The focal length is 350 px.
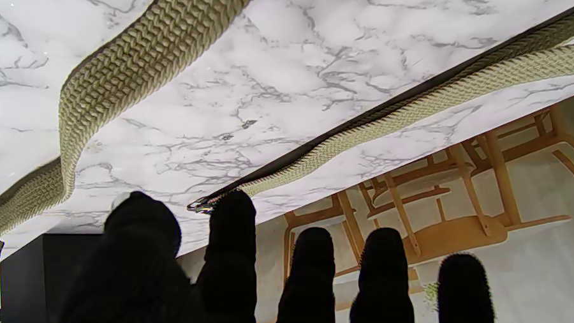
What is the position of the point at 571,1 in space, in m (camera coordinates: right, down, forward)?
(0.181, -0.101, 0.223)

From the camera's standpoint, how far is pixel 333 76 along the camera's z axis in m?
0.243

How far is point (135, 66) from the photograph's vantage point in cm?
17.4

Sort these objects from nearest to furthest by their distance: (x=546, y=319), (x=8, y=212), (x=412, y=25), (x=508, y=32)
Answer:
(x=412, y=25) → (x=508, y=32) → (x=8, y=212) → (x=546, y=319)

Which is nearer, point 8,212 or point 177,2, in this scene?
point 177,2

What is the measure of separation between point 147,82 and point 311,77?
0.348ft

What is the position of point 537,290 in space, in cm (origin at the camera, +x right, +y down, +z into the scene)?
(38.6, 19.8, 50.5)

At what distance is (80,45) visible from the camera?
17.2 cm

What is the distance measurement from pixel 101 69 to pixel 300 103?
5.26 inches

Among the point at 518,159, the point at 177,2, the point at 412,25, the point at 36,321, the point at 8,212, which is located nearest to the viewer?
the point at 177,2

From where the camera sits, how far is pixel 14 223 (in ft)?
0.996

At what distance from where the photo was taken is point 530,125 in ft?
1.963

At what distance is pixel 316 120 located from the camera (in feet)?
0.980

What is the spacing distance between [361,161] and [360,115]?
126 mm

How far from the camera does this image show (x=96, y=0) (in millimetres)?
153

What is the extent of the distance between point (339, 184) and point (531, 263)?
1.104 ft

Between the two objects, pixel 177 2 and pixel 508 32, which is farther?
pixel 508 32

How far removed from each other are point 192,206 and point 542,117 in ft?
1.956

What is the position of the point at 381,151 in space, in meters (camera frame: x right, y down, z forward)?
(0.111, -0.011, 0.410)

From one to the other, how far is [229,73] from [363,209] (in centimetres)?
51.3

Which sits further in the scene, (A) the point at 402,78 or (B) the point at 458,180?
(B) the point at 458,180

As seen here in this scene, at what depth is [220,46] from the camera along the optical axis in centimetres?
19.3

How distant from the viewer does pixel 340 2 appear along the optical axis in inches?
7.23
